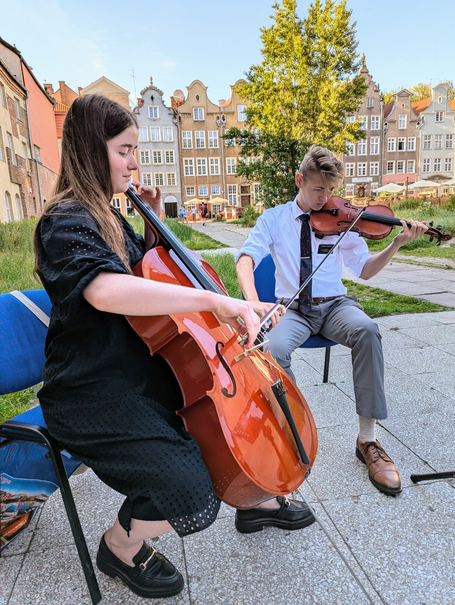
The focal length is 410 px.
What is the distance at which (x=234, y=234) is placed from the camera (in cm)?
1691

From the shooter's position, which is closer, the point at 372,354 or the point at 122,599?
the point at 122,599

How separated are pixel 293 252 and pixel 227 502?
1.67 metres

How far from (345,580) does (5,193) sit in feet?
55.4

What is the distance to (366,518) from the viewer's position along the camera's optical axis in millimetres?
1755

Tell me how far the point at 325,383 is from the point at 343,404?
0.36 m

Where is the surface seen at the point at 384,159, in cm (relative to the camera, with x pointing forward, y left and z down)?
(3912, -1503, -1366)

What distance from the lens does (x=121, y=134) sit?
132 cm

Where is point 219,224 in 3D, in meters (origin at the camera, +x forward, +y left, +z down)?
(25.73, 0.49, -4.91)

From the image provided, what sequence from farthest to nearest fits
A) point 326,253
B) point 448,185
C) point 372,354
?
point 448,185, point 326,253, point 372,354

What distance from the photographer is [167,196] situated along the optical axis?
3712cm

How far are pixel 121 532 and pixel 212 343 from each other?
2.49ft

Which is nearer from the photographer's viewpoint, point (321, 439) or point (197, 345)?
point (197, 345)

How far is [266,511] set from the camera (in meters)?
1.74

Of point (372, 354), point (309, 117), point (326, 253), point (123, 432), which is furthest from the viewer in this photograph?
point (309, 117)

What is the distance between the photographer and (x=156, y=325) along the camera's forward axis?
1.30 metres

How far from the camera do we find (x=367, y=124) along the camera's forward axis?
3847cm

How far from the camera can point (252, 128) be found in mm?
18391

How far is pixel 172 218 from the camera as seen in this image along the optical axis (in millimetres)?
22609

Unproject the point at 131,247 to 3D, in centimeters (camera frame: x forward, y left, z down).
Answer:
(157, 37, -21)

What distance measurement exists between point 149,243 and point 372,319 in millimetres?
3647

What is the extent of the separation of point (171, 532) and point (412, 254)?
991 centimetres

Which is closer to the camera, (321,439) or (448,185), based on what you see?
(321,439)
